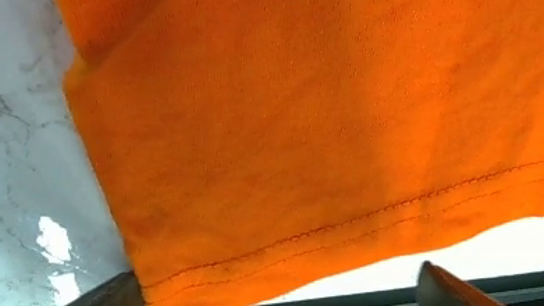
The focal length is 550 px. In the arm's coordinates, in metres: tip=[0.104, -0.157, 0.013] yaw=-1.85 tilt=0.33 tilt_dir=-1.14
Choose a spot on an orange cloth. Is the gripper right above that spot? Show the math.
Orange cloth: at (334, 75)
Going straight down, the gripper lands at: (269, 264)
Error right in the picture ≈ 0.016 m
Error up in the picture ≈ 0.057 m
Picture right, in the arm's axes = (cos(yaw), sin(yaw)) = (cos(-1.85), sin(-1.85)) = (-0.276, -0.961)
Picture up, in the arm's axes = (-sin(yaw), cos(yaw)) = (0.961, -0.276)
Move = error right * picture right + error up * picture up = 0.016 * (-0.276, -0.961) + 0.057 * (0.961, -0.276) = (0.050, -0.031) m
New position = tip + move = (0.104, -0.157) + (0.050, -0.031) = (0.154, -0.188) m
Distance to move = sqrt(0.050^2 + (-0.031)^2) = 0.059 m
Lined up (within 0.02 m)? 0.059 >= 0.02, so no
